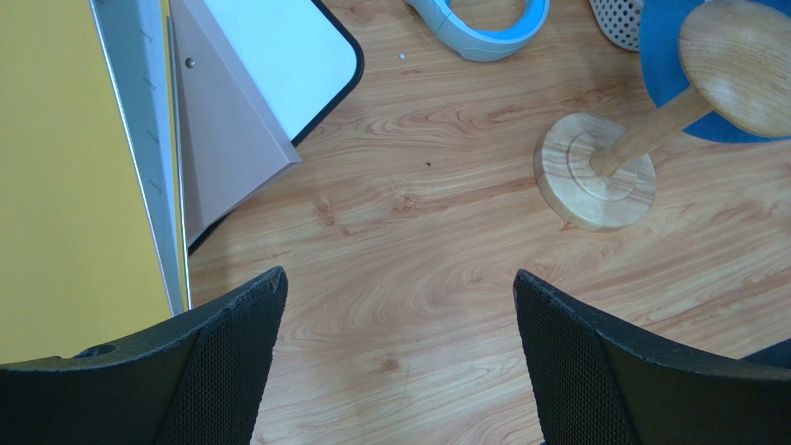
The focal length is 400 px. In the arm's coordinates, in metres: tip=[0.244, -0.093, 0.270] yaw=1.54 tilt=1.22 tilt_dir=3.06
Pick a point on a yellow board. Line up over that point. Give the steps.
Yellow board: pixel (81, 274)
Going straight down, the gripper lands at: (357, 334)
Offset right in the picture ≈ -0.205 m
Offset up in the picture ≈ 0.029 m
Picture right, in the arm's axes = (cos(yaw), sin(yaw)) = (cos(1.54), sin(1.54)) = (0.031, 1.000)
Picture up, in the arm's axes = (-sin(yaw), cos(yaw)) = (-1.000, 0.031)
Move = offset right × picture right + offset up × picture up = -0.205 × (0.031, 1.000) + 0.029 × (-1.000, 0.031) = (-0.035, -0.204) m
Target = tip + move = (0.244, -0.093) + (-0.035, -0.204) = (0.209, -0.297) m
Length of the move = √((-0.035)² + (-0.204)²) = 0.207 m
Lined up to begin with (within 0.02 m)? 0.207 ≥ 0.02, so no
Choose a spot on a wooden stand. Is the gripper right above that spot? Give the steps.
Wooden stand: pixel (591, 161)
Going straight down, the gripper lands at: (357, 334)
Offset right in the picture ≈ 0.265 m
Offset up in the picture ≈ 0.203 m
Picture right, in the arm's axes = (cos(yaw), sin(yaw)) = (cos(1.54), sin(1.54)) = (0.031, 1.000)
Picture up, in the arm's axes = (-sin(yaw), cos(yaw)) = (-1.000, 0.031)
Move = offset right × picture right + offset up × picture up = 0.265 × (0.031, 1.000) + 0.203 × (-1.000, 0.031) = (-0.195, 0.271) m
Target = tip + move = (0.244, -0.093) + (-0.195, 0.271) = (0.049, 0.178) m
Length of the move = √((-0.195)² + 0.271²) = 0.334 m
Lined up (within 0.02 m)? 0.334 ≥ 0.02, so no
